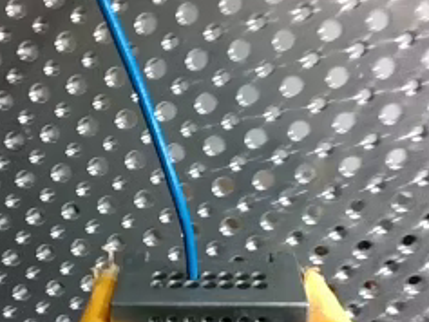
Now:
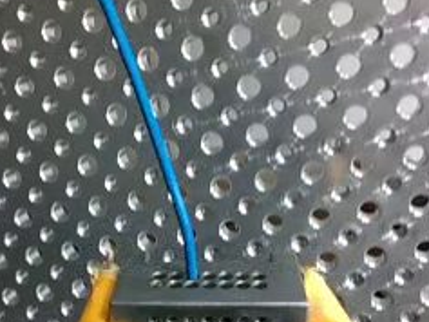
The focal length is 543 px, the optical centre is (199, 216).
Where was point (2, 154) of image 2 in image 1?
[16, 156]
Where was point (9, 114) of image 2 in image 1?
[24, 119]
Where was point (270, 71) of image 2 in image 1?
[267, 81]
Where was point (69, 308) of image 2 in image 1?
[79, 303]
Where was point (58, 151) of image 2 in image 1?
[70, 153]
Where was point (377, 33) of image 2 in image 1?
[362, 48]
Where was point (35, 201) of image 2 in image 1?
[47, 201]
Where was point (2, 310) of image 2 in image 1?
[13, 305]
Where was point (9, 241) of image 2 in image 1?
[22, 239]
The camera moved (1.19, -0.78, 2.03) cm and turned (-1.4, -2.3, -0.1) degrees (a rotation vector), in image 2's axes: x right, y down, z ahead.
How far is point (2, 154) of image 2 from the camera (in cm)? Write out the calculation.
Same point in image 1: (16, 156)
Lens distortion: small
Corrected for the turn = (16, 156) rotated by (1.4, 2.3, 0.1) degrees = (40, 143)
Disparity in x = 40 - 2 = 38 px
Pixels from centre = 40 - 199 = -159 px
Depth = (focal length · move right - pixels from centre · move ahead) / disparity = (543 · 1.19 - (-159) · 2.03) / 38 = (646.17 - (-322.77)) / 38 = 968.94 / 38 = 25.5 cm
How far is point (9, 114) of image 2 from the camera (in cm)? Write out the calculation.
Same point in image 1: (24, 119)
Lens distortion: small
Corrected for the turn = (24, 119) rotated by (1.4, 2.3, 0.1) degrees = (47, 106)
Disparity in x = 47 - 9 = 38 px
Pixels from centre = 47 - 199 = -152 px
Depth = (focal length · move right - pixels from centre · move ahead) / disparity = (543 · 1.19 - (-152) · 2.03) / 38 = (646.17 - (-308.56)) / 38 = 954.73 / 38 = 25.1 cm
